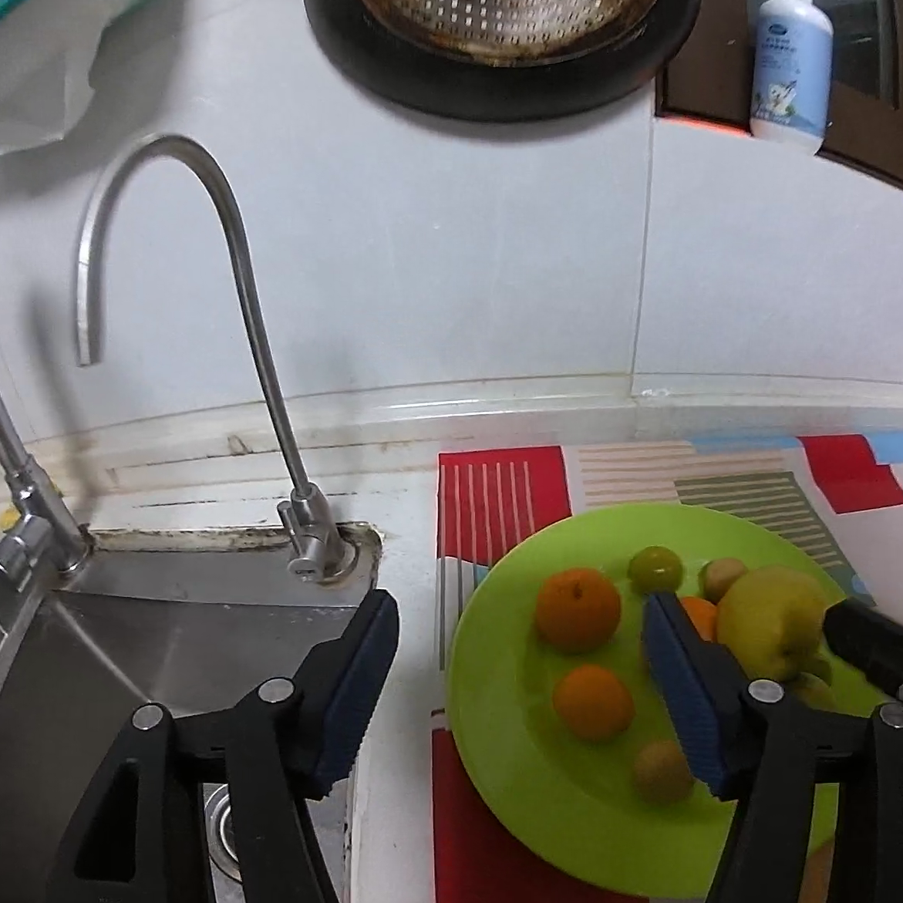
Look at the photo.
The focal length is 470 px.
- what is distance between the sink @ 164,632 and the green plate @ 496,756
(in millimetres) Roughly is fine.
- roughly 249mm
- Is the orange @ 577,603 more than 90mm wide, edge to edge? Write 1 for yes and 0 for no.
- 0
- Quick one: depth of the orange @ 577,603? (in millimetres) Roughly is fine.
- roughly 215mm
